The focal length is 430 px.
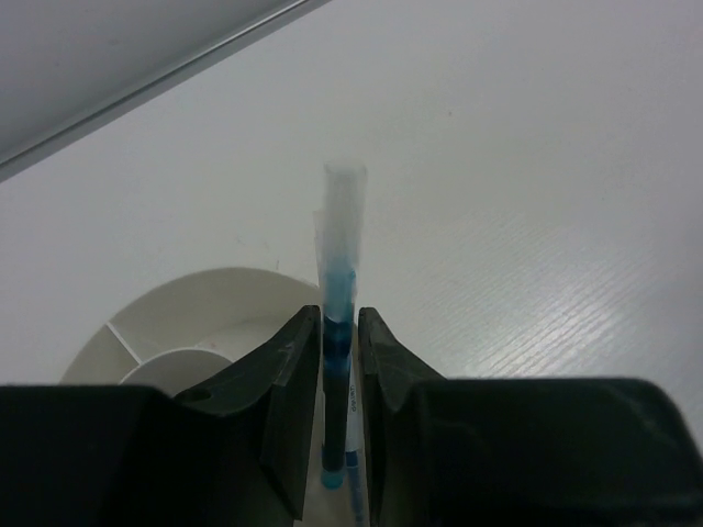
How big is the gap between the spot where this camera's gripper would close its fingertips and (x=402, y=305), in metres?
0.129

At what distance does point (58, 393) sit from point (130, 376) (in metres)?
0.135

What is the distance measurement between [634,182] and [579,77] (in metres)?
0.103

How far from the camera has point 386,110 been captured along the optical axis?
343mm

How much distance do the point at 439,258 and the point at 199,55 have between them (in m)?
0.329

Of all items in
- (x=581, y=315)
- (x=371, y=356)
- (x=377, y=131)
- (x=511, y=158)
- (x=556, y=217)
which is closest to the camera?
(x=371, y=356)

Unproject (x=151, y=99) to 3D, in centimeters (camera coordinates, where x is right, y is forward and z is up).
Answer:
(-19.2, 40.2, 16.0)

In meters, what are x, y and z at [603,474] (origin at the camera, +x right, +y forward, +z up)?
(0.018, 0.031, -0.015)

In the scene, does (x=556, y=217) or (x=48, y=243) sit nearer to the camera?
(x=556, y=217)

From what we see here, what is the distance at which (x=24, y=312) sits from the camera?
0.304 m

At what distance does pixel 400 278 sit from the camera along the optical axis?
0.281m

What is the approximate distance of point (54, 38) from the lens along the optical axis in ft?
1.221

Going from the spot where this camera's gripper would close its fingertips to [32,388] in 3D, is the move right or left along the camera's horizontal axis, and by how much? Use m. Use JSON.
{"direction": "left", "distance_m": 0.021}

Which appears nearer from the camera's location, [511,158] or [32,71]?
[511,158]

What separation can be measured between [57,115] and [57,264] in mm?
186

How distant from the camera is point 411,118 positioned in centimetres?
33.6

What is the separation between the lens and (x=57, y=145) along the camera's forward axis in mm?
395

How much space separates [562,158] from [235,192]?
241 mm

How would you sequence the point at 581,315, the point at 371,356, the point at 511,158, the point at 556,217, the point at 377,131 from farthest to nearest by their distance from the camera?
1. the point at 377,131
2. the point at 511,158
3. the point at 556,217
4. the point at 581,315
5. the point at 371,356

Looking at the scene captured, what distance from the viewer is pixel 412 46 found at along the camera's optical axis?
0.370m

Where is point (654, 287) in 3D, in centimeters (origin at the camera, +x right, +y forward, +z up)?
(18.2, 25.8, -1.1)

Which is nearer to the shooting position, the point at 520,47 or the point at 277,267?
the point at 277,267

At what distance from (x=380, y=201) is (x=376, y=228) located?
0.074ft

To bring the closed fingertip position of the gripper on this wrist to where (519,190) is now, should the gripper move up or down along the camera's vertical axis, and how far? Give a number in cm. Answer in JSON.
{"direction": "up", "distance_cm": 7.1}

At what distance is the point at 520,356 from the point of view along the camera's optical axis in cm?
25.1

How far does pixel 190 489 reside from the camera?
0.157 feet

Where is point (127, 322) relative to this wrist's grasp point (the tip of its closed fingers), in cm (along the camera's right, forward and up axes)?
(-9.5, 4.1, -0.7)
